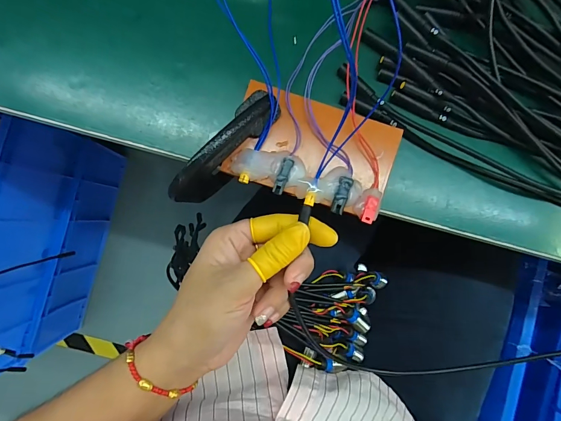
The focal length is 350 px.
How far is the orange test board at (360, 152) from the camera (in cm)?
24.7
